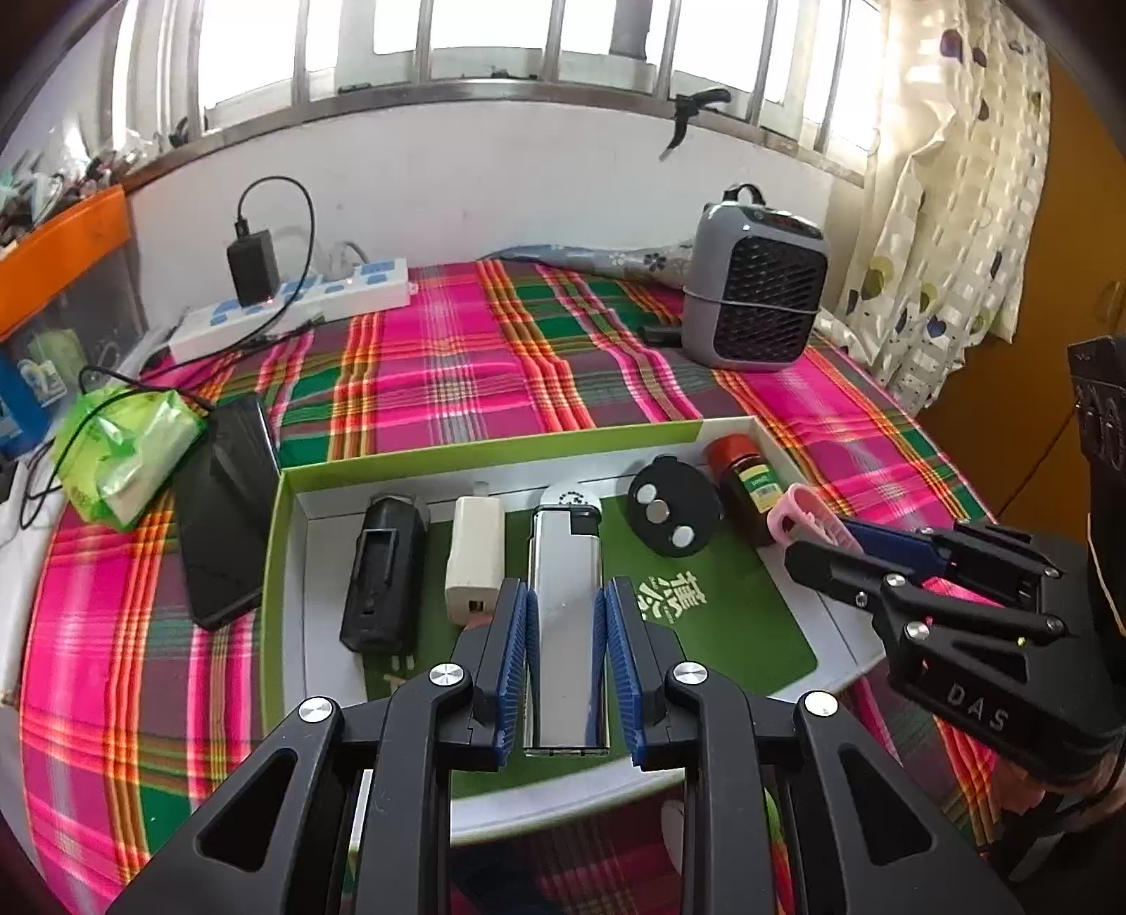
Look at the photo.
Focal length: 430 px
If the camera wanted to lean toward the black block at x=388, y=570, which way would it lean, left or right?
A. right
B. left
B. left
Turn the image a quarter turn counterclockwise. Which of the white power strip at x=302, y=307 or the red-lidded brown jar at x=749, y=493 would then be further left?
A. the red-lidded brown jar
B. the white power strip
B. the white power strip
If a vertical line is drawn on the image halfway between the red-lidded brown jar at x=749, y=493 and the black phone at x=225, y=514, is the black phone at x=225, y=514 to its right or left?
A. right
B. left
B. left
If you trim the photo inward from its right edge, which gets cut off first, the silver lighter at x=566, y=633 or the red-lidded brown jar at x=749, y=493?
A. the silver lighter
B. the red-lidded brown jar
B. the red-lidded brown jar
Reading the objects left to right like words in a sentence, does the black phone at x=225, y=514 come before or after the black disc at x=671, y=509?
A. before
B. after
A. before
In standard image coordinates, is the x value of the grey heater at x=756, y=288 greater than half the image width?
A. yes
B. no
A. yes
